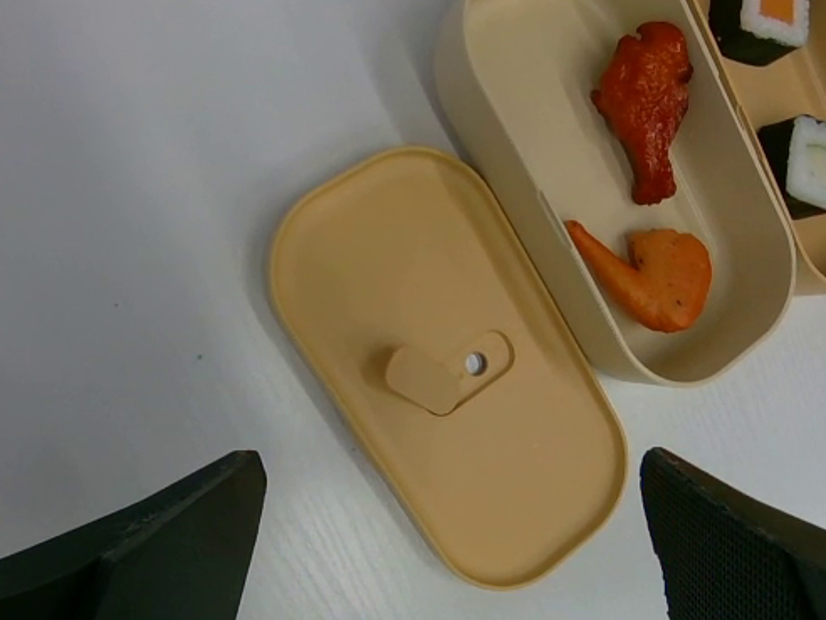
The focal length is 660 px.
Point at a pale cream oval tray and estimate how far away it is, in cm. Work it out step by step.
Position in the image: (528, 44)
Endpoints: (511, 217), (734, 111)
Size in the image = √((734 − 511)² + (217 − 111)²) = 247 px
Real size ≈ 10.7 cm
Distance from the camera = focal length × real size ÷ size in the image = 660 × 10.7 ÷ 247 = 28.6 cm
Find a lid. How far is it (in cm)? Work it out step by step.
Position in the image: (412, 301)
Endpoints: (339, 178), (566, 555)
Size in the image = √((566 − 339)² + (555 − 178)²) = 440 px
Real size ≈ 18.6 cm
Distance from the camera = focal length × real size ÷ size in the image = 660 × 18.6 ÷ 440 = 27.9 cm
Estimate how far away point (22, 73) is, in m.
0.221
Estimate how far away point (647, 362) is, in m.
0.301
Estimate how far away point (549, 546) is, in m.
0.291
